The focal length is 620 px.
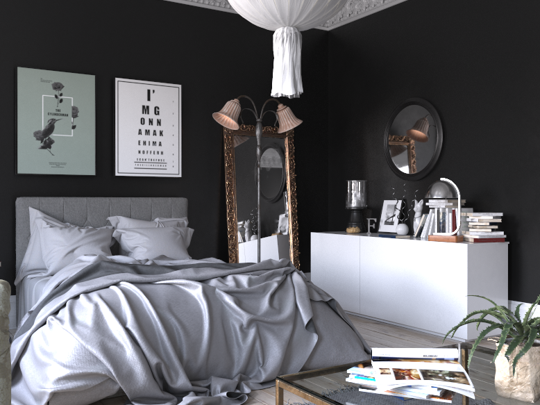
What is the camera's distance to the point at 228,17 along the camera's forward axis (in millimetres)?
7408

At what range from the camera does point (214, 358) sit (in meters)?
4.12

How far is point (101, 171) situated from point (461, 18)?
4.07 metres

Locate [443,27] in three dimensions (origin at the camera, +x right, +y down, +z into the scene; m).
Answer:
(1.83, -1.84, 6.42)

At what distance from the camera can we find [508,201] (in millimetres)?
5734

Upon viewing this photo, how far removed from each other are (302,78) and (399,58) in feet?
4.69

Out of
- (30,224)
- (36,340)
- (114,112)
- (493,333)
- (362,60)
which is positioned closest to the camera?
(36,340)

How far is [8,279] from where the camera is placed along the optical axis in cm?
616

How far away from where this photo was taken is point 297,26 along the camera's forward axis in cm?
347

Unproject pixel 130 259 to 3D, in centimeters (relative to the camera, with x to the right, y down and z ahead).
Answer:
(-123, 50, 545)

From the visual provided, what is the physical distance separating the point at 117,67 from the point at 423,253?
3768 millimetres

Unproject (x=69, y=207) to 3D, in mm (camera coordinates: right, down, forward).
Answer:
(-2029, 49, 6294)

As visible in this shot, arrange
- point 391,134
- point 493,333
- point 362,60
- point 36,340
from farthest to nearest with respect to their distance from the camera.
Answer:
point 362,60
point 391,134
point 493,333
point 36,340

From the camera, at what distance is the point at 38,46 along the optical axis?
630 centimetres

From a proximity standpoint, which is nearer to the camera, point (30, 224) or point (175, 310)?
point (175, 310)

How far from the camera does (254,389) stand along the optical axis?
13.5 ft

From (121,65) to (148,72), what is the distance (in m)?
0.30

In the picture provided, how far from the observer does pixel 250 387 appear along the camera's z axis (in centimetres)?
411

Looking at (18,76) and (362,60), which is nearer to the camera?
(18,76)

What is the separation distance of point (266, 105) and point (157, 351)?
440 cm

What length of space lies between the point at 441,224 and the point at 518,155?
37.8 inches

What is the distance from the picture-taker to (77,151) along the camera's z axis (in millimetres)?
6451

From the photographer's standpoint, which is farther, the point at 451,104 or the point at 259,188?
the point at 259,188
